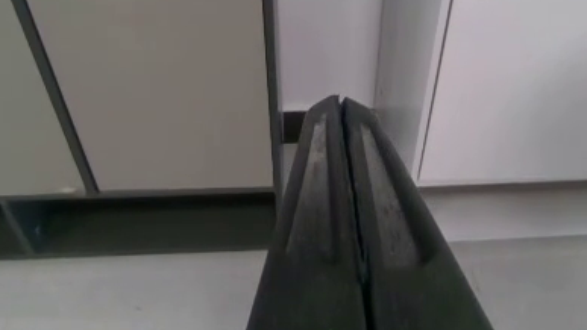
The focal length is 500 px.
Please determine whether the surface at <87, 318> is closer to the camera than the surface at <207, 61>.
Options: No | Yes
No
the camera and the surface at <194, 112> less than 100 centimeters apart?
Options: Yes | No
Yes
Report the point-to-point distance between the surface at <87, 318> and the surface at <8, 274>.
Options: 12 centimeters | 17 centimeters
12 centimeters
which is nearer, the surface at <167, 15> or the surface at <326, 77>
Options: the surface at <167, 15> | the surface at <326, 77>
the surface at <167, 15>
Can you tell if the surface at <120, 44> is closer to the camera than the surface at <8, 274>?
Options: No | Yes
Yes
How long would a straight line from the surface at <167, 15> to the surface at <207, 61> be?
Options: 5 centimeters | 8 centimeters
5 centimeters
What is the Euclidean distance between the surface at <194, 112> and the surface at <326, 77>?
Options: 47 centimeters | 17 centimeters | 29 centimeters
29 centimeters
